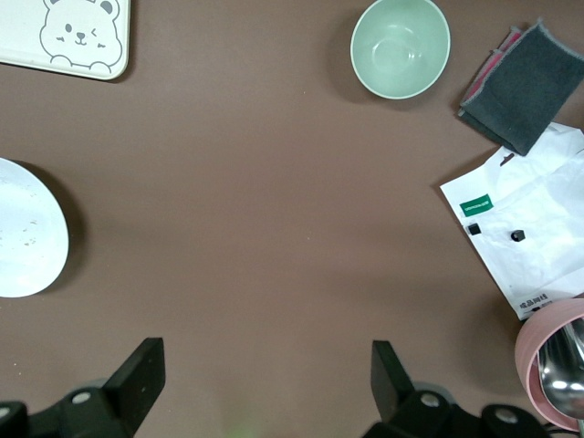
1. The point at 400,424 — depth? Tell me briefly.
From the viewpoint of this photo, the point at 400,424 is 91 mm away.
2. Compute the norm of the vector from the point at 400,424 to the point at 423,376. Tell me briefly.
Measured in 3D, the distance from the point at 400,424 to the point at 423,376 is 584 mm.
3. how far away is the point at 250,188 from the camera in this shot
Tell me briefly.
From the lens, the point at 250,188 is about 533 mm away.
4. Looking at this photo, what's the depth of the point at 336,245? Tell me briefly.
The point at 336,245 lies at roughly 549 mm from the camera.
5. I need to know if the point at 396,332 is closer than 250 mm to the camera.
no
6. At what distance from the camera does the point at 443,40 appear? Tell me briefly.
The point at 443,40 appears at a camera distance of 428 mm.
